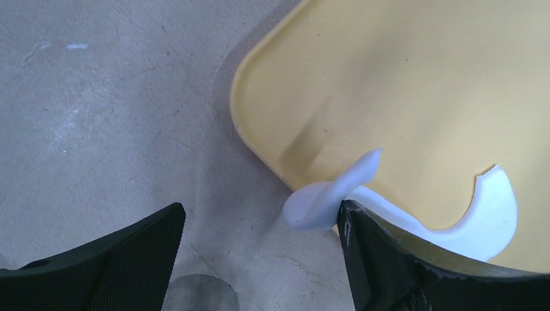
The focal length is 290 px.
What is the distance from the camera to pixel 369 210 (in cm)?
13.8

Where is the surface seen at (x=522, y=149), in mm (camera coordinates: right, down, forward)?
(177, -5, 202)

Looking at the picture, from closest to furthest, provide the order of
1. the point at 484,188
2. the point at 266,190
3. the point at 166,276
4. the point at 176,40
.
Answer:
the point at 166,276 < the point at 176,40 < the point at 266,190 < the point at 484,188

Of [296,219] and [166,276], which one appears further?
[296,219]

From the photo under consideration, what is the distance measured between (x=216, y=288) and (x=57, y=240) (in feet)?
0.310

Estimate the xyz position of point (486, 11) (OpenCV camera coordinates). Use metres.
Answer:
(0.129, -0.088, 0.174)

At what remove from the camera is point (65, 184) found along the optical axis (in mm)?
156

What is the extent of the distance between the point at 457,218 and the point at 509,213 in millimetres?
42

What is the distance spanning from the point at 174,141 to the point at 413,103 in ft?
0.476

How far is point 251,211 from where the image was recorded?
0.179m

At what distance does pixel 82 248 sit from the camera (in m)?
0.089

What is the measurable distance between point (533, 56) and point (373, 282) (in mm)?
192

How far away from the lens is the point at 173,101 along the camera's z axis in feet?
0.513

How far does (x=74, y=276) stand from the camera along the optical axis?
6.8 centimetres

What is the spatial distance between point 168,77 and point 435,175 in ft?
0.586

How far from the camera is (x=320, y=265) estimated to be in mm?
197

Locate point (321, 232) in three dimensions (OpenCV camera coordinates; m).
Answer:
(0.030, 0.051, 0.191)

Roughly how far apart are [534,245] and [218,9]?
0.945 ft

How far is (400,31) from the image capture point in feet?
0.551

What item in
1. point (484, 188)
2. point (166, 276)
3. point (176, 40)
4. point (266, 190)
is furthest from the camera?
point (484, 188)

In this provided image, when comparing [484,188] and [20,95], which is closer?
[20,95]

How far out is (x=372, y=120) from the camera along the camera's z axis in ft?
0.583
